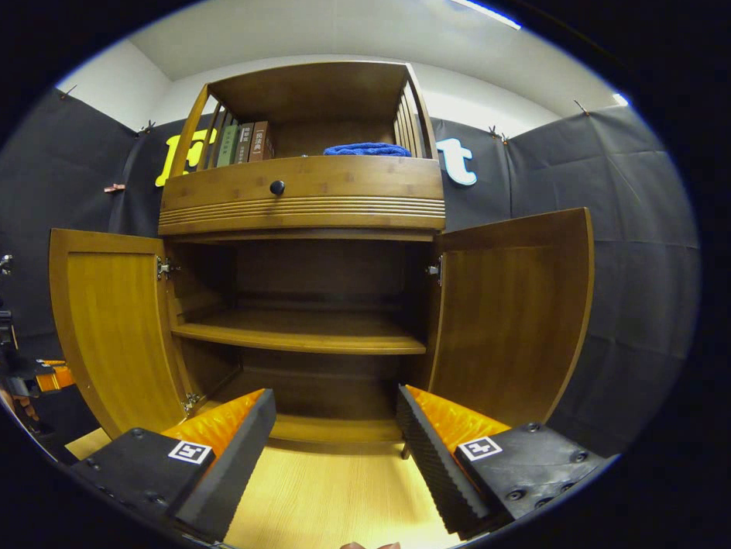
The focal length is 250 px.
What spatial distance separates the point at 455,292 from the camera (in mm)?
359

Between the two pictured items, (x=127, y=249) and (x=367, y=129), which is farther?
(x=367, y=129)

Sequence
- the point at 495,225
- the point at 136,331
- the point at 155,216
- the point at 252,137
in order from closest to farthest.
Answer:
the point at 495,225 → the point at 136,331 → the point at 252,137 → the point at 155,216

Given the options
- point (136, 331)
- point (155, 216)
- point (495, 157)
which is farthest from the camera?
point (495, 157)

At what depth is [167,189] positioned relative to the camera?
359mm

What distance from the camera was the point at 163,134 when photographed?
0.694m

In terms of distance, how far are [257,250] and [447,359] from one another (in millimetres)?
657

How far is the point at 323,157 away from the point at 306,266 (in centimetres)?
44.0

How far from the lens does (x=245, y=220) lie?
1.243ft

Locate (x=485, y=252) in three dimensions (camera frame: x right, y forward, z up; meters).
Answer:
(0.151, 0.282, 0.031)

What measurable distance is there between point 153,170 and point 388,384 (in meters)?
1.379

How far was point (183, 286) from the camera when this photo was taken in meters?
0.450

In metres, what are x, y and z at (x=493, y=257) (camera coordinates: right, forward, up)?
(0.154, 0.268, 0.024)

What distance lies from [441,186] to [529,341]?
320 millimetres

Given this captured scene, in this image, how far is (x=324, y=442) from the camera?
1.452ft

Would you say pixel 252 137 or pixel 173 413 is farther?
pixel 252 137

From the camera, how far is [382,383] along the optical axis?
2.500 feet

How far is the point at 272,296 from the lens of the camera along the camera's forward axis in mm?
747

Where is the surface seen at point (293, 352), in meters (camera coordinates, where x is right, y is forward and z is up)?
(-0.241, 0.776, -0.301)

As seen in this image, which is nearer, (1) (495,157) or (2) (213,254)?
(2) (213,254)

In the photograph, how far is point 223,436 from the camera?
7.3 centimetres

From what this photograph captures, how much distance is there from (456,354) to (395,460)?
16.35 inches

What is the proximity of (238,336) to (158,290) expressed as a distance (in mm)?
199
